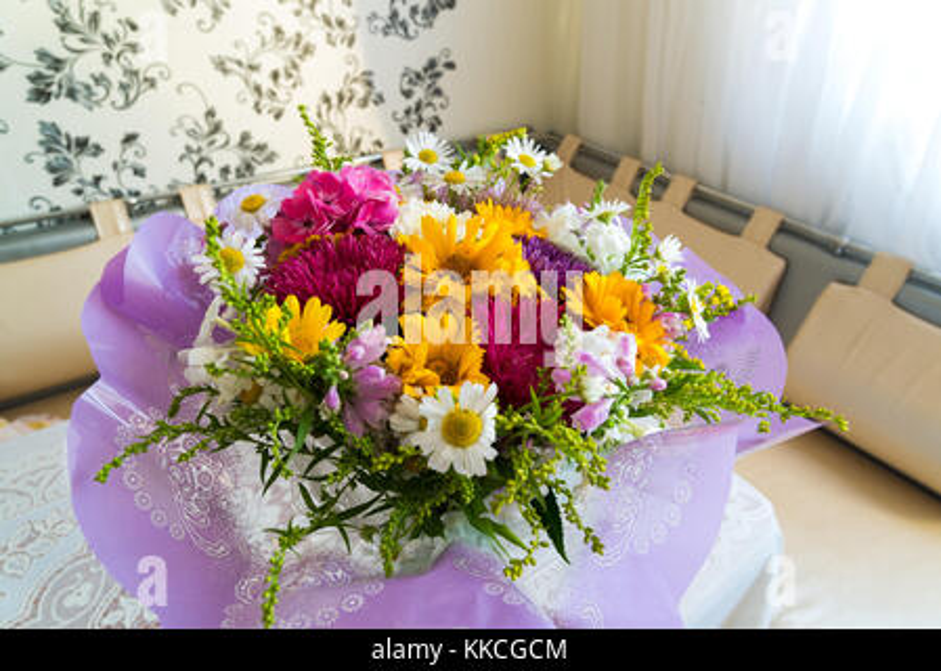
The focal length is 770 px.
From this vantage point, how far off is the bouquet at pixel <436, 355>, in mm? approx. 413mm
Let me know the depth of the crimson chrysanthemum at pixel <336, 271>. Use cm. approx. 43.5cm
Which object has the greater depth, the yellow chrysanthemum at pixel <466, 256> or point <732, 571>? point <732, 571>
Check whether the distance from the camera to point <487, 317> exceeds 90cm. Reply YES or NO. NO
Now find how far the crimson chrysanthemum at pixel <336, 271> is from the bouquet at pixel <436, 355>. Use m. approx. 0.077m
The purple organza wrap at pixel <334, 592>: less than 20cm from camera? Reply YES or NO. NO
